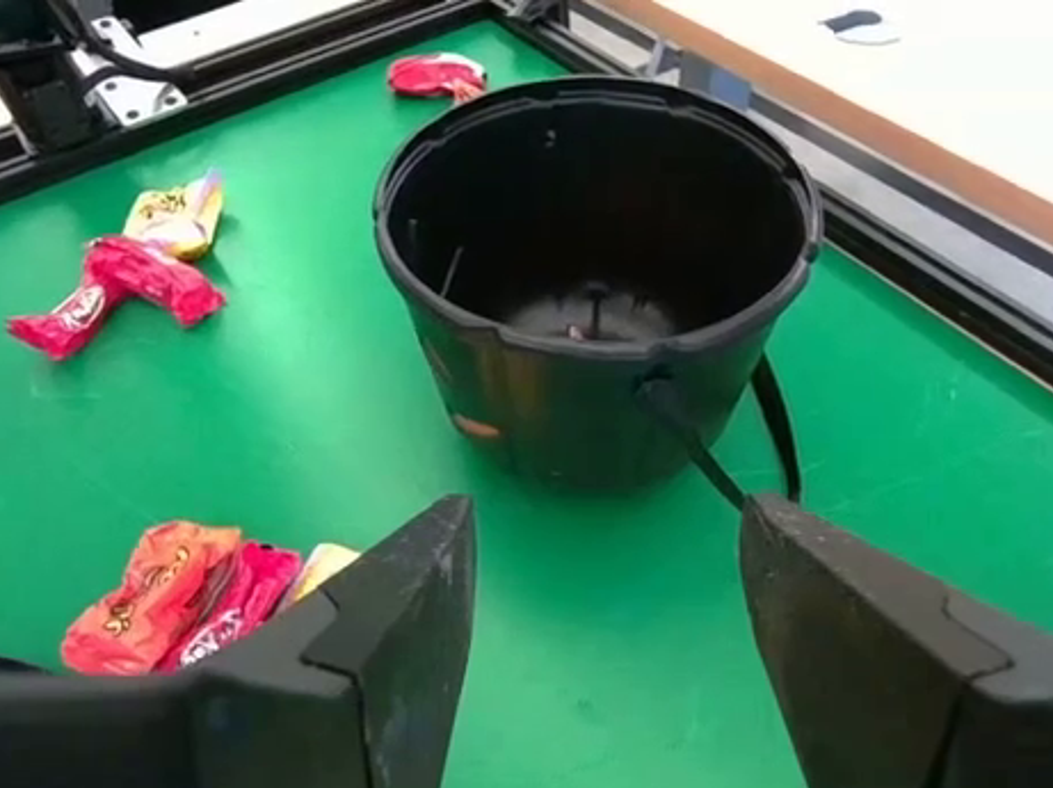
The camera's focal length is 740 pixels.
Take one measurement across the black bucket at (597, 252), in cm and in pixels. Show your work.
Physical span: about 19.1 cm
Edges: (490, 457), (659, 82)
Apparent span = sqrt((659 - 490)^2 + (457 - 82)^2) = 411 px
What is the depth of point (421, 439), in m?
0.390
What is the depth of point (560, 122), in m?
0.359
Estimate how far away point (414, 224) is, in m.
0.329
